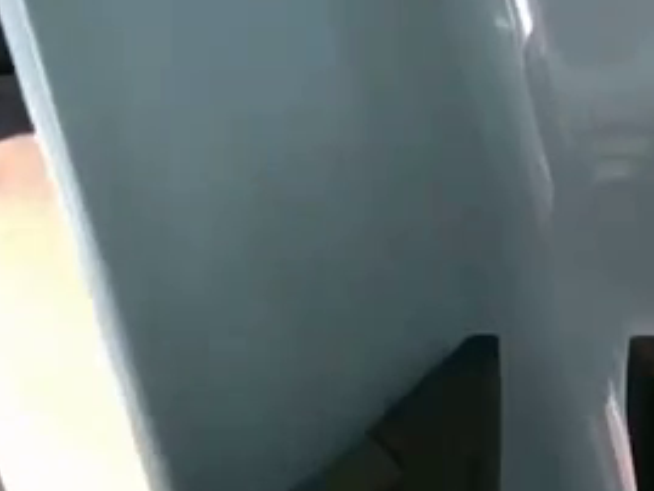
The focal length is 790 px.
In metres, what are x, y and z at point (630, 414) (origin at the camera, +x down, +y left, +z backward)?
(0.022, -0.039, -0.095)

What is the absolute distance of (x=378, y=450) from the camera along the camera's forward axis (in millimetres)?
71

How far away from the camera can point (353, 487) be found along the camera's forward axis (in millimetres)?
65

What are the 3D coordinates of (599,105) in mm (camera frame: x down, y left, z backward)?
(-22, -42, -117)

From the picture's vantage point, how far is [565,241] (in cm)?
12.5

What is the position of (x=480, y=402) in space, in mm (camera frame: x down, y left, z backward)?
(17, -17, -84)

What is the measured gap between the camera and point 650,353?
92 mm

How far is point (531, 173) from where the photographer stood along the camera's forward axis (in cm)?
12.5

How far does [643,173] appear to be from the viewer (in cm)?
11.6

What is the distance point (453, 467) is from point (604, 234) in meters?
0.067

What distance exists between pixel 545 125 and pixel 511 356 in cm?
3.7

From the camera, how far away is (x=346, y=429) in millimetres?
97

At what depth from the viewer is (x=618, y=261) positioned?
4.79 inches

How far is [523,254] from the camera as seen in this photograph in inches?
4.91
